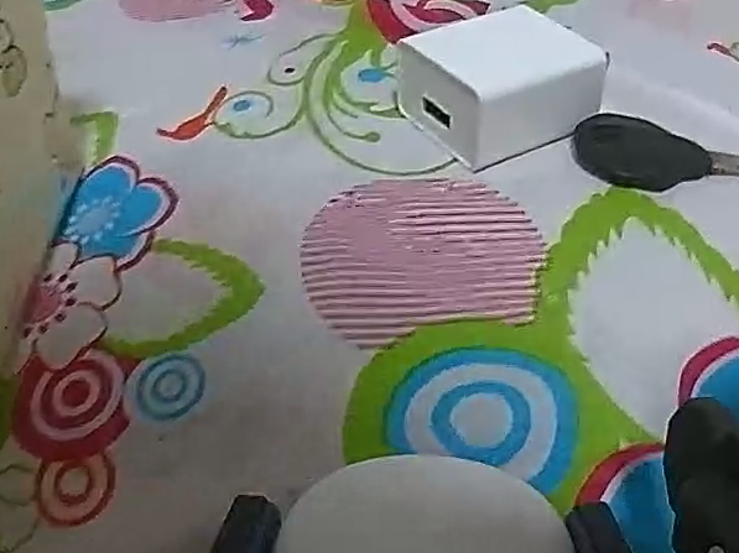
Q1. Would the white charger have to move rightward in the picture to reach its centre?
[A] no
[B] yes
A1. A

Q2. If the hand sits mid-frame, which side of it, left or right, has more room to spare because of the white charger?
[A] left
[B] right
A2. A

